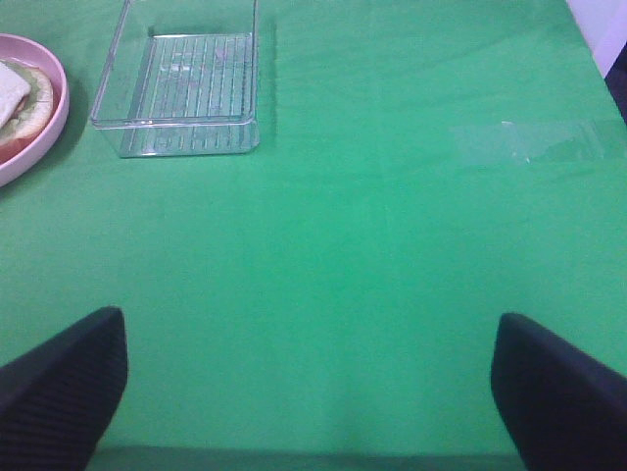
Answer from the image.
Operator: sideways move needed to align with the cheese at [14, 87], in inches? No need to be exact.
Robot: left 10
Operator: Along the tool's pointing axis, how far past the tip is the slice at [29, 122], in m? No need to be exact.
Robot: 0.33
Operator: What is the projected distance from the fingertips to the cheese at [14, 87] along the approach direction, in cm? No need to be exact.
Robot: 36
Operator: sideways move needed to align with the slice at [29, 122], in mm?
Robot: left 238
